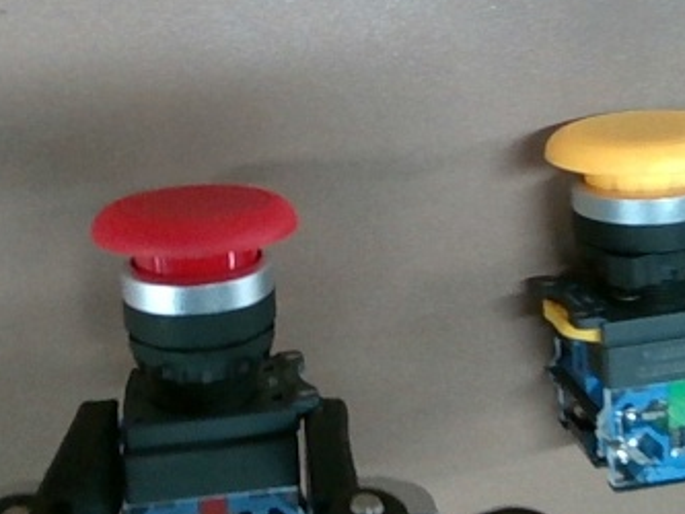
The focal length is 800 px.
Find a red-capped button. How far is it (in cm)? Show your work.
Position in the image: (190, 233)
Edge pixels: (96, 243), (295, 225)
Size in pixels = sqrt((295 - 96)**2 + (243 - 225)**2) = 200 px
Real size ~ 3.7 cm
Distance from the camera = focal length * real size / size in pixels = 800 * 3.7 / 200 = 14.8 cm
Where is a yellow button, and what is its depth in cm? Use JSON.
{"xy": [642, 151], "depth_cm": 15.7}
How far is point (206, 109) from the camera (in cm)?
18.0
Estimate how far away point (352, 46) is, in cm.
17.9
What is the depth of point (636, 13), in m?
0.182
